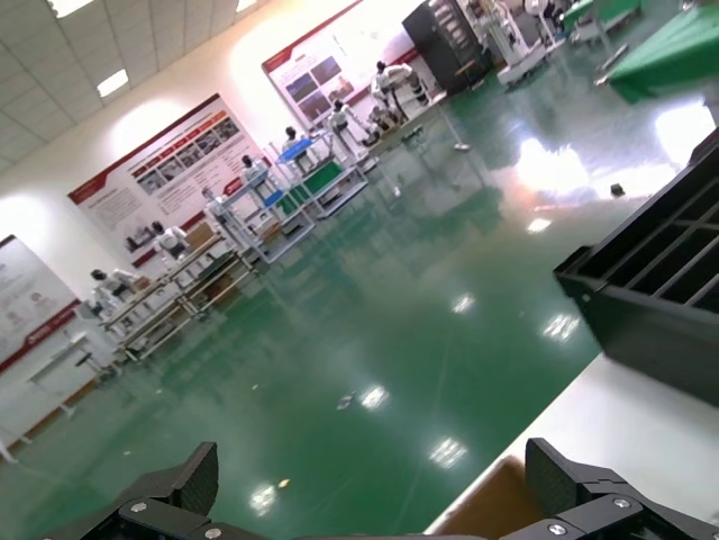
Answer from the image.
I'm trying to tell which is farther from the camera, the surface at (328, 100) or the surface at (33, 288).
surface at (328, 100)
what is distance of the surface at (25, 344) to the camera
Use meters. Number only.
6.02
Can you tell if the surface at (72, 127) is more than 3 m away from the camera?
yep
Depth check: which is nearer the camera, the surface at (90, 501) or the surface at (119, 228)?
surface at (90, 501)
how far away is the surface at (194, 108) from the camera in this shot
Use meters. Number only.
6.61
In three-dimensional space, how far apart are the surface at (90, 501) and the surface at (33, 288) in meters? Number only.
3.91
